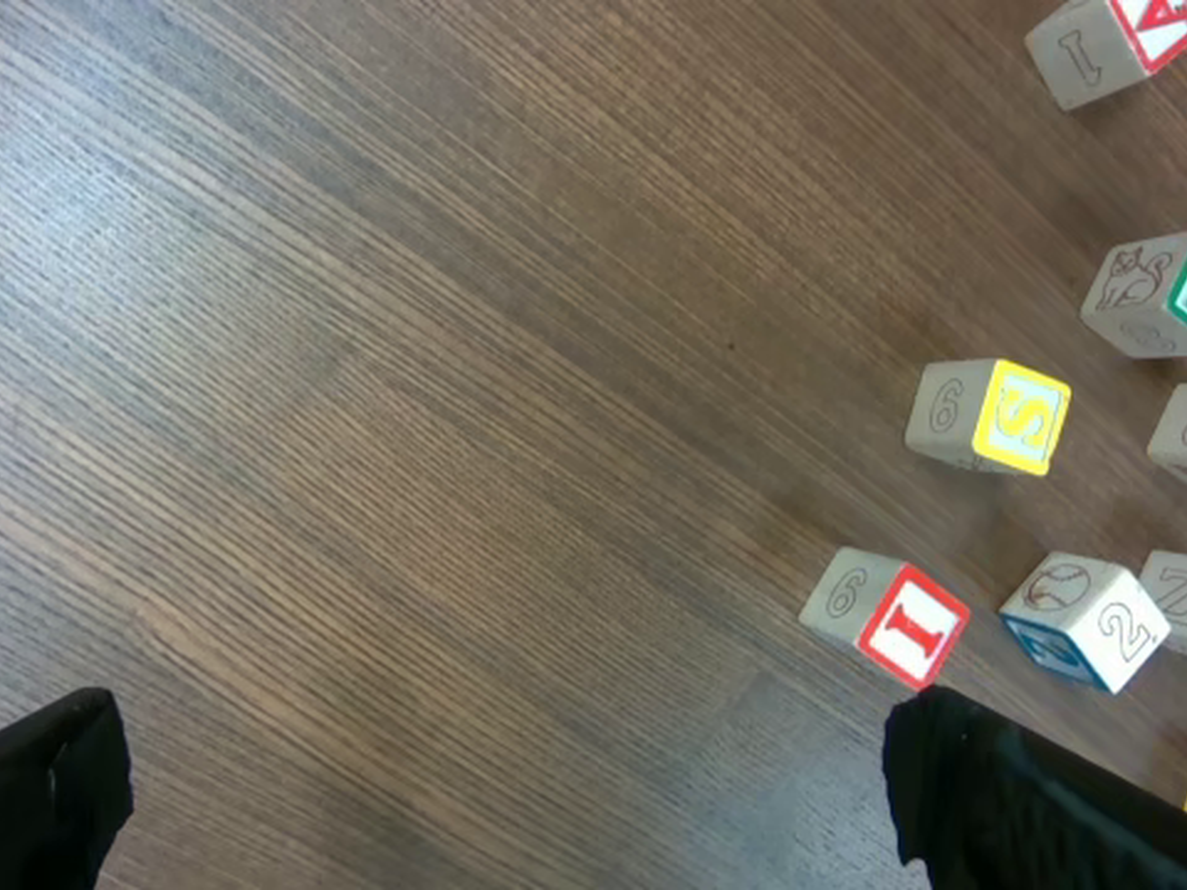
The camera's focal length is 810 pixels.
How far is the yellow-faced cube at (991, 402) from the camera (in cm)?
23.9
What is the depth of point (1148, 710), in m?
0.296
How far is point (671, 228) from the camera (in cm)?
24.8
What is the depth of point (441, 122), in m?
0.231
